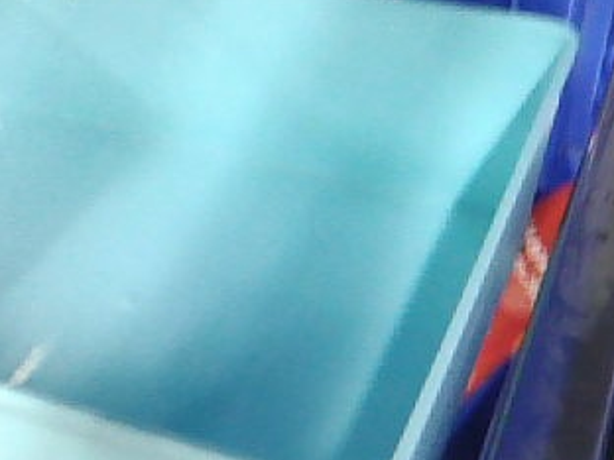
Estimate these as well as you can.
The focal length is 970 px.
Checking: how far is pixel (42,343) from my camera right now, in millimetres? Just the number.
402

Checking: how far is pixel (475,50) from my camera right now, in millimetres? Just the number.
410

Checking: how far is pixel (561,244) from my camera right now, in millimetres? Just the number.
402

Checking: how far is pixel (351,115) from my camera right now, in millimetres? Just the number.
447

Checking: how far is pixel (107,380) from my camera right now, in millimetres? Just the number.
387

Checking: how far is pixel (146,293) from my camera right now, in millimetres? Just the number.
419

